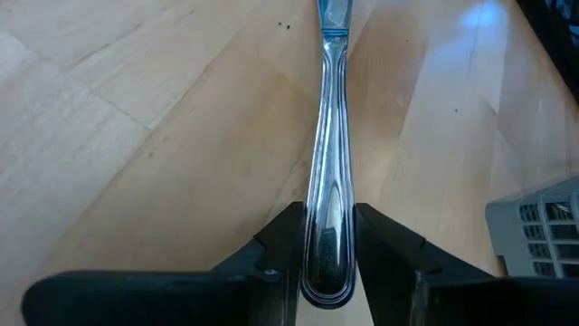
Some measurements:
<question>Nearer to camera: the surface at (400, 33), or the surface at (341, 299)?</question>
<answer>surface at (341, 299)</answer>
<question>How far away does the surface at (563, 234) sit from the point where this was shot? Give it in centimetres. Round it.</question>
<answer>15</answer>
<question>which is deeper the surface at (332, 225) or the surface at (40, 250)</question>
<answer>surface at (332, 225)</answer>
